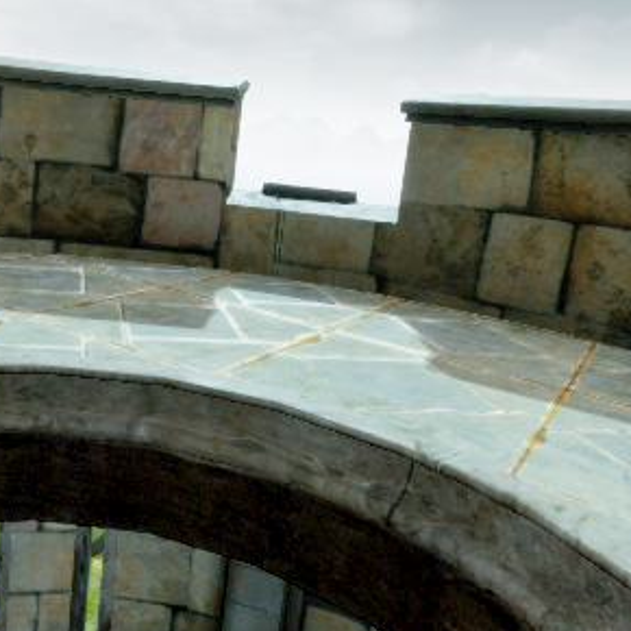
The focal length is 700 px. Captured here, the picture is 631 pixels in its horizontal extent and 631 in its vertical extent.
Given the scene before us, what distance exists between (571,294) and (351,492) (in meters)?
2.85

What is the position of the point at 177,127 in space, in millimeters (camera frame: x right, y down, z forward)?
(-1080, -1477, 5216)

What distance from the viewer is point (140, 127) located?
5.17 meters

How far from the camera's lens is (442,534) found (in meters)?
2.43

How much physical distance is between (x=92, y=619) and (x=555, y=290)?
1362 centimetres

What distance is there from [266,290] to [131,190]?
4.49 ft

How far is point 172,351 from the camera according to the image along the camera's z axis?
3.38 meters

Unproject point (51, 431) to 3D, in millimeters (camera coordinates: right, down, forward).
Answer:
(-1074, 469, 2733)

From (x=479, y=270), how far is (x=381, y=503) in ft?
9.47

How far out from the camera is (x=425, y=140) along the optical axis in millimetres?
5098

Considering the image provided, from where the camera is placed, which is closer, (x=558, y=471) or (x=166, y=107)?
(x=558, y=471)

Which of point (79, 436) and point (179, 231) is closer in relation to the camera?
point (79, 436)

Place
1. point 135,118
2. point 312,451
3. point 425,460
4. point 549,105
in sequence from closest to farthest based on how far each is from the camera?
point 425,460 < point 312,451 < point 549,105 < point 135,118

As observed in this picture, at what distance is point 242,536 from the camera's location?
9.44 feet

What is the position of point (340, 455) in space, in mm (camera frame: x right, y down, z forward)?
(68, 501, 2702)

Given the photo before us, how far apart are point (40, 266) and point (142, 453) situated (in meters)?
2.49

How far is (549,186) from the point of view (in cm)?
484

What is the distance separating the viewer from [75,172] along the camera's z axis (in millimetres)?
5169

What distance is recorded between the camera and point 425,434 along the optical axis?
2889mm

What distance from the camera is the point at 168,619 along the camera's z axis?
20.6 ft

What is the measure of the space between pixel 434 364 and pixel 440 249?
1576mm

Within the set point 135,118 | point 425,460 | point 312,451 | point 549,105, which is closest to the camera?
point 425,460

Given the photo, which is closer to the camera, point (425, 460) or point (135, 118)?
point (425, 460)
